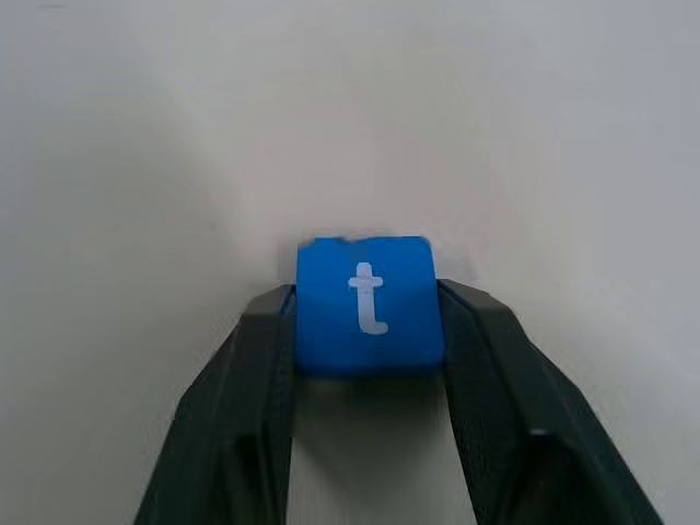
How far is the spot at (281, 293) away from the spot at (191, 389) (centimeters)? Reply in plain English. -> Measured in 3D, the distance from the spot at (281, 293) to the spot at (191, 389) is 3.0 centimeters.
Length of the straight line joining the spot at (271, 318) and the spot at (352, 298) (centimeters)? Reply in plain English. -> Going straight from the spot at (271, 318) to the spot at (352, 298) covers 2.3 centimeters.
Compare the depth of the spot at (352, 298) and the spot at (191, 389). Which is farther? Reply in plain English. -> From the camera's viewpoint, the farther of the spot at (352, 298) and the spot at (191, 389) is the spot at (352, 298).
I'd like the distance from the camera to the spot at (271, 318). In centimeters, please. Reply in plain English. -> The depth of the spot at (271, 318) is 7.5 centimeters.
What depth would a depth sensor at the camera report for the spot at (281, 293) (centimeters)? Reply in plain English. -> From where the picture was taken, the spot at (281, 293) is about 9.1 centimeters away.
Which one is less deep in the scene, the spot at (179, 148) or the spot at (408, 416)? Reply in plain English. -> In the depth comparison of the spot at (179, 148) and the spot at (408, 416), the closer one is the spot at (408, 416).
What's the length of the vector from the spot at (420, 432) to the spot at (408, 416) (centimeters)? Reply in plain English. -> Taking depth into account, the spot at (420, 432) and the spot at (408, 416) are 0.4 centimeters apart.
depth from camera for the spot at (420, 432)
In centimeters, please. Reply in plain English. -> The spot at (420, 432) lies at roughly 9.5 centimeters from the camera.
